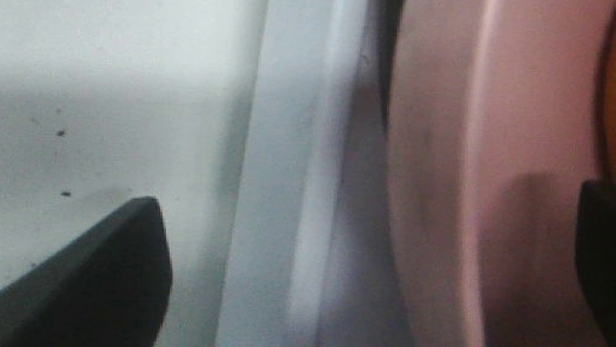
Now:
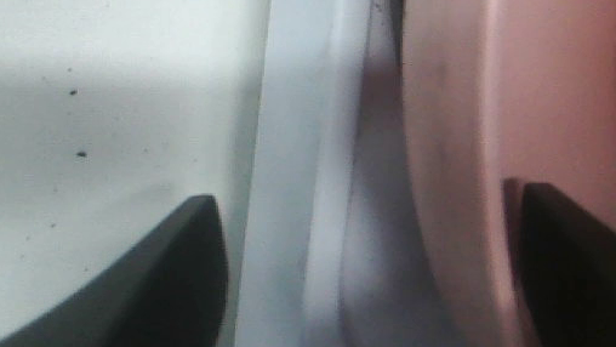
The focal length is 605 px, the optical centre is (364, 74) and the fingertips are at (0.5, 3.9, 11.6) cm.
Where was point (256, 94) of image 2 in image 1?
[246, 111]
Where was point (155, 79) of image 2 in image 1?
[144, 95]
